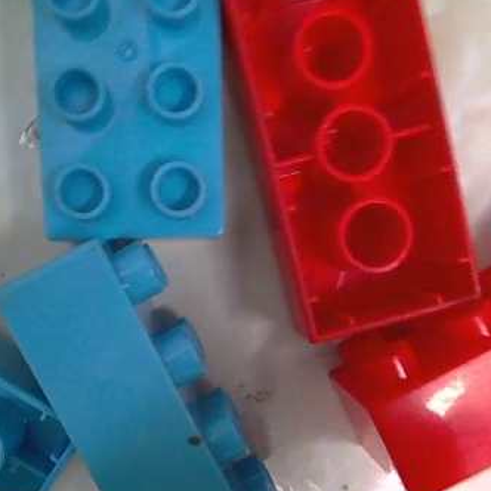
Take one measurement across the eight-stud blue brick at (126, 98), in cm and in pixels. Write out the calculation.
Actual size ≈ 3.1 cm
Edge pixels: (38, 101), (220, 96)
Size in the image = √((220 - 38)² + (101 - 96)²) = 182 px
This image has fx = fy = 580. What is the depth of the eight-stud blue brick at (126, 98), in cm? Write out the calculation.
Distance = focal length · actual size / size in the image = 580 · 3.1 / 182 = 9.9 cm
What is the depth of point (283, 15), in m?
0.10
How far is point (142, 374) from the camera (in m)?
0.09
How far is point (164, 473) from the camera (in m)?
0.09
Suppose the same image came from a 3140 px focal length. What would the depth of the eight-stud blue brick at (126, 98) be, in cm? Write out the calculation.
Distance = focal length · actual size / size in the image = 3140 · 3.1 / 182 = 53.5 cm
